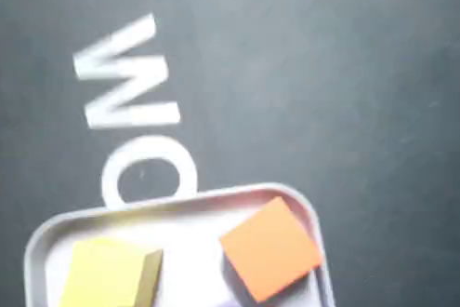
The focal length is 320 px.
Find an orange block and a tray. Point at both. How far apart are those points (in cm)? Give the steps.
Orange block: pixel (271, 251), depth ≈ 11.3 cm
Tray: pixel (187, 227), depth ≈ 14.3 cm
Gap in the image plane ≈ 3.3 cm
Depth gap = 14.3 - 11.3 = 3.0 cm
Straight-line distance = √(gap in the image plane² + depth gap²) = √(3.3² + 3.0²) = 4.5 cm
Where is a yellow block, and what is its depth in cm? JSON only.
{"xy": [114, 273], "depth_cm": 11.4}
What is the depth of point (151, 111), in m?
0.150
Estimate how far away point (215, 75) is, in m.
0.149
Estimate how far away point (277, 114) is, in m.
0.146
